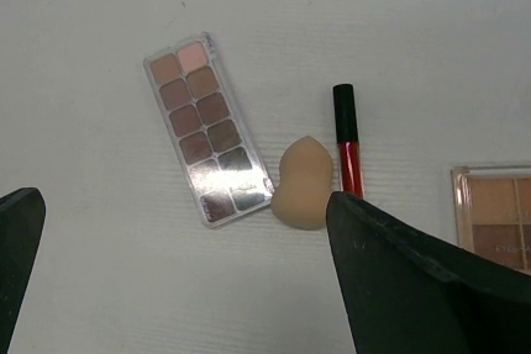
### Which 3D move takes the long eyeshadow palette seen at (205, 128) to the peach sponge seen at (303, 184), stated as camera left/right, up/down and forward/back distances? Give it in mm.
57 mm to the right, 34 mm down, 48 mm back

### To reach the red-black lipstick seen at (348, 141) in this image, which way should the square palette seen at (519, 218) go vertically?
Up

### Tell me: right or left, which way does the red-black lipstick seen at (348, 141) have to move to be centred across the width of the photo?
Left

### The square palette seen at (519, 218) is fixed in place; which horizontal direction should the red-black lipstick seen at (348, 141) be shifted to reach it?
Right

